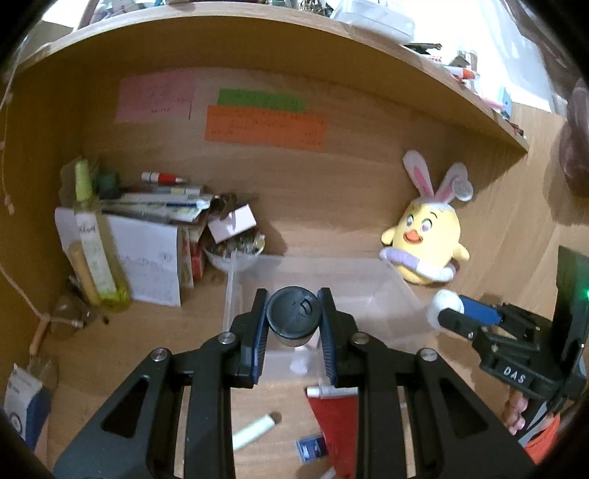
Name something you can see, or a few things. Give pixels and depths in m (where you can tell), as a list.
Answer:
- dark bottle [293, 317]: 0.096 m
- yellow-green bottle [94, 251]
- clear plastic bin [368, 287]
- small bowl [236, 254]: 0.305 m
- red box [333, 427]: 0.160 m
- white tube [254, 429]: 0.159 m

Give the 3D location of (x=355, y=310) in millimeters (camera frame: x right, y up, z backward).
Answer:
(101, -119, -351)

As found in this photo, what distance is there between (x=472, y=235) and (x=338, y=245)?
308 mm

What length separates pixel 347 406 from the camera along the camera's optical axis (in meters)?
0.192

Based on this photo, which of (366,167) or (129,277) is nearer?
(129,277)

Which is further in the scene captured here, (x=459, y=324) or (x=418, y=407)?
(x=459, y=324)

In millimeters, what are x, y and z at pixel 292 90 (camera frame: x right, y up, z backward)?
(-2, 247, -319)

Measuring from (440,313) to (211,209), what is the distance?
14.08 inches

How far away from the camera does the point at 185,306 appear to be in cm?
29.9

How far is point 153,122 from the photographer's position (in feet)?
0.955

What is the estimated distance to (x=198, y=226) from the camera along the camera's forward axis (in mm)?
303

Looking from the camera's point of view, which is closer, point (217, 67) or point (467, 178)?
point (217, 67)

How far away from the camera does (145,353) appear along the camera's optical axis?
211 millimetres

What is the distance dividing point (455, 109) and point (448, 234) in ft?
0.759

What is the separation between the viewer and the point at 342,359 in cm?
6.9

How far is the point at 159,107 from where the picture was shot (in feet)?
0.921

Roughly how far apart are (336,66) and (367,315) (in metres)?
0.376

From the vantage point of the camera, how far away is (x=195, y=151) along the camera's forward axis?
33.7 centimetres
